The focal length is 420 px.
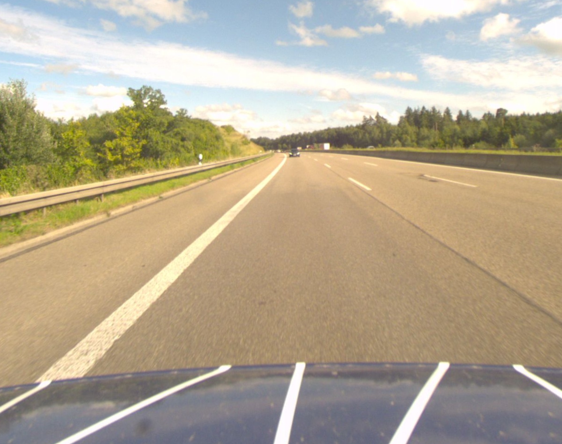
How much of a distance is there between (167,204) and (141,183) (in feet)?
5.99

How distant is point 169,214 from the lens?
37.5 feet

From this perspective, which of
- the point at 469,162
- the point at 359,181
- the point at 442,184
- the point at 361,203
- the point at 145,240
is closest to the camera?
the point at 145,240

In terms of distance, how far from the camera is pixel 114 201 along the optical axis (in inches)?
506

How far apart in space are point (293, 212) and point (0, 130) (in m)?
38.6

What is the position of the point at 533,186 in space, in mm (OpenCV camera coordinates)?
(8580, -1216, 13954)

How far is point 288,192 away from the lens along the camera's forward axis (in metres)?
15.4

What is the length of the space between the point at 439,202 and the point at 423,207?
0.96m

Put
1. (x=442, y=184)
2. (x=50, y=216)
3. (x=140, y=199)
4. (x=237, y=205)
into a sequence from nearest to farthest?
(x=50, y=216)
(x=237, y=205)
(x=140, y=199)
(x=442, y=184)

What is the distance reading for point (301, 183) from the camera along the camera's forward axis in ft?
60.7

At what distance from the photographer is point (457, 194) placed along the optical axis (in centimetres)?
1268

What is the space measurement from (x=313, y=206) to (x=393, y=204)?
7.00ft

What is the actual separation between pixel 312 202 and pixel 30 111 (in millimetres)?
38625

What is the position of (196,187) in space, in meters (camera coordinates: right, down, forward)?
(-3.77, -1.61, 19.48)

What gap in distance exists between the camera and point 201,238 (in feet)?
26.9

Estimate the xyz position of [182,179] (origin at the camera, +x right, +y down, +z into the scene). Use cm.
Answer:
(-470, -215, 2074)

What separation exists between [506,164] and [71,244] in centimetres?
2092

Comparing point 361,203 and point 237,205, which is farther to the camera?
point 237,205

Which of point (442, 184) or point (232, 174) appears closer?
point (442, 184)

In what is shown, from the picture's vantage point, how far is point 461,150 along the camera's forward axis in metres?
28.2

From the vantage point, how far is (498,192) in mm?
12835

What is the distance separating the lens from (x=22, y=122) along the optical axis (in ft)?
126

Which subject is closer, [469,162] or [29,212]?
[29,212]
